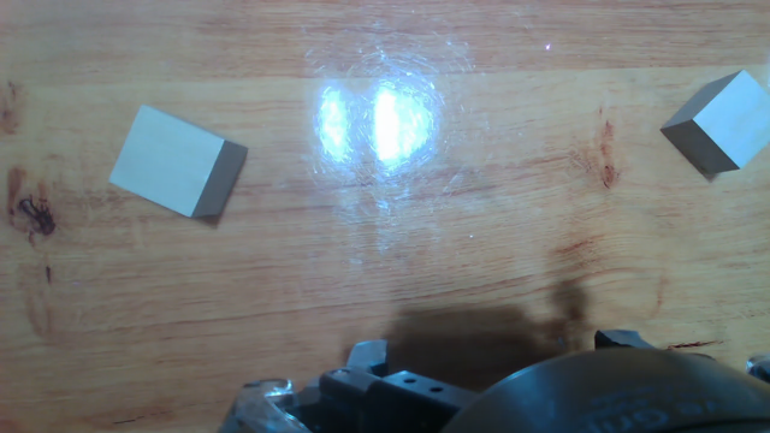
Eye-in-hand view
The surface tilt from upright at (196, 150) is 89 degrees.
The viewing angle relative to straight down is 1 degree.
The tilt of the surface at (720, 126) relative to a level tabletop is 2 degrees.
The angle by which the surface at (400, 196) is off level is 0 degrees.
